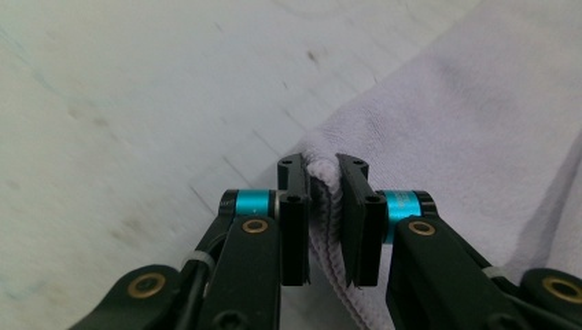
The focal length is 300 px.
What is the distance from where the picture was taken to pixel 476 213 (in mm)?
123

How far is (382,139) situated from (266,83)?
0.220 ft

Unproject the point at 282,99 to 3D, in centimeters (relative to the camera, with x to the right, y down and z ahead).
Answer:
(-0.5, -3.4, 15.5)

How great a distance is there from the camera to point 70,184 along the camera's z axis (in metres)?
0.12

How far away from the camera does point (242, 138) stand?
0.14m

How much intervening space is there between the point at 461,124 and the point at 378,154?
59mm

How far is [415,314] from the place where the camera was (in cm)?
6.4

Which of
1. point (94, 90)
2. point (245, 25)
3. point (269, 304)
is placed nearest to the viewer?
point (269, 304)

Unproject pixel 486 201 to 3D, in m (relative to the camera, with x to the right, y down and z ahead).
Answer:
(0.084, 0.016, 0.128)

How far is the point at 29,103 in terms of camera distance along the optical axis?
0.14 metres

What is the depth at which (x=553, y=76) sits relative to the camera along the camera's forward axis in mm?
182

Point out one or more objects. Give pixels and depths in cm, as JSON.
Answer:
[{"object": "cloth", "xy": [481, 138], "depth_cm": 15.2}]

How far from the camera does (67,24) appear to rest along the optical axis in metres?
0.16

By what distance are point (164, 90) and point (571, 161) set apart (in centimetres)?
21.1

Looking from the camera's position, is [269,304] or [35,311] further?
[35,311]

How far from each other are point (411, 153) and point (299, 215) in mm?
84

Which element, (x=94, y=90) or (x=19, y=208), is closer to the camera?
(x=19, y=208)

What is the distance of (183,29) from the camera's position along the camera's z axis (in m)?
0.17
